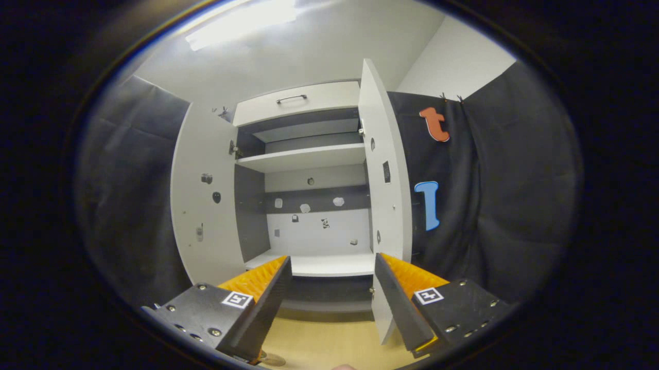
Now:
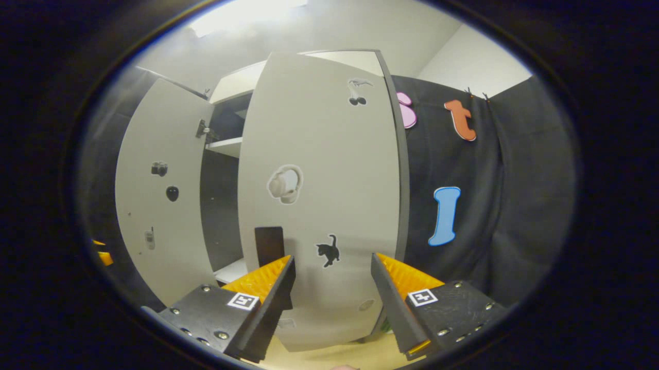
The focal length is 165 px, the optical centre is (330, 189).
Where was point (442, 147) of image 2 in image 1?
[418, 150]
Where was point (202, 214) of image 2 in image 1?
[236, 213]
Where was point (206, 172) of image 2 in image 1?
[237, 182]
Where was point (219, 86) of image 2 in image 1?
[237, 111]
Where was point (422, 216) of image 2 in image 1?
hidden
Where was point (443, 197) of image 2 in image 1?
[423, 190]
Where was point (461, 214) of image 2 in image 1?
[441, 203]
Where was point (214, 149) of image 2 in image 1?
[241, 164]
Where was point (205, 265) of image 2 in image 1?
[238, 256]
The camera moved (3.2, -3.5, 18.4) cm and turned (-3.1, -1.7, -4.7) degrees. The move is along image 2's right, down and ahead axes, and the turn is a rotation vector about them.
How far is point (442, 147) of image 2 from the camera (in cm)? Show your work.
Same point in image 1: (418, 150)
Lens distortion: too large to triangulate
Estimated depth ≈ 64.0 cm
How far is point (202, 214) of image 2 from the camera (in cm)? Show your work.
Same point in image 1: (236, 213)
Lens distortion: too large to triangulate
Estimated depth ≈ 36.7 cm
